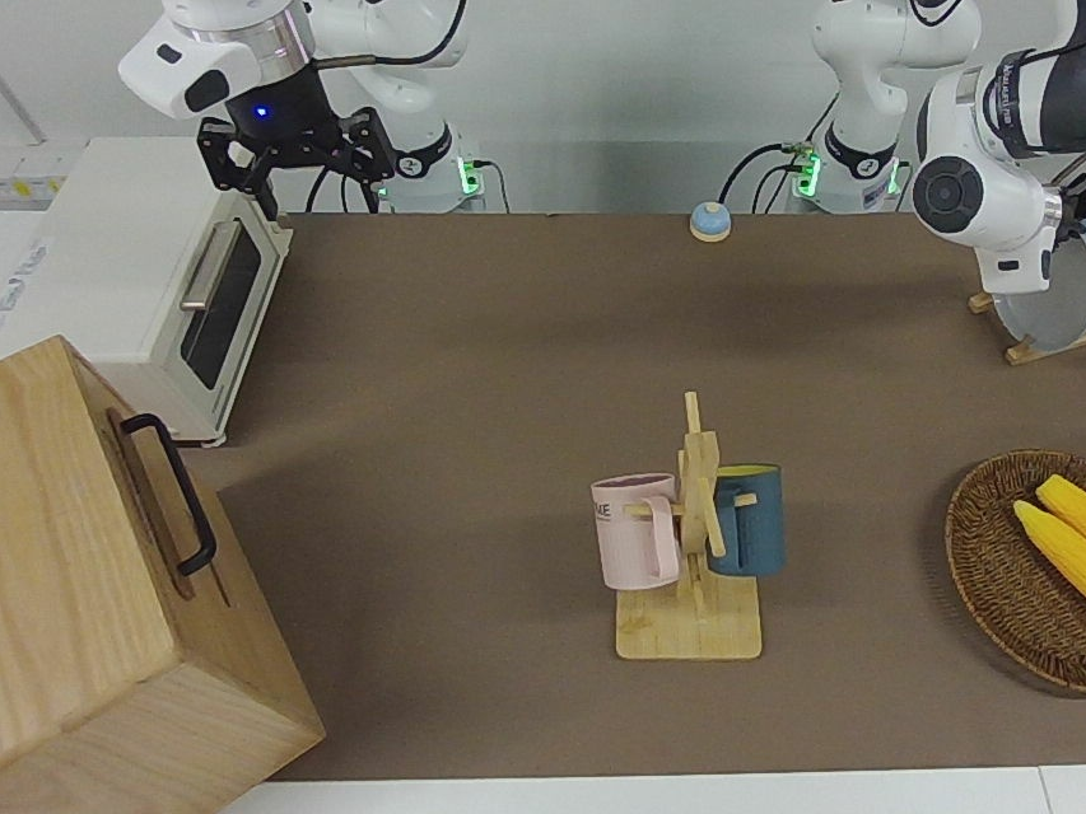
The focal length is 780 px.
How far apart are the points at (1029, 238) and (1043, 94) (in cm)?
16.2
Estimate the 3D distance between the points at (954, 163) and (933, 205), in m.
0.042
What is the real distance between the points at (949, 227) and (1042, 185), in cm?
13.9
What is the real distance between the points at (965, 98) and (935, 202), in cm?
10.6
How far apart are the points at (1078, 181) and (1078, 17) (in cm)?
24.9
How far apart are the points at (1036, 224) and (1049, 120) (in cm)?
12.7
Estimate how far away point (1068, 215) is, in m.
0.857
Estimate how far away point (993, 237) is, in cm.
75.9
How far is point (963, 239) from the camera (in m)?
0.757
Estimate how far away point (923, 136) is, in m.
0.792
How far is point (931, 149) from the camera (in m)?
0.761
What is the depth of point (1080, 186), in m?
0.890
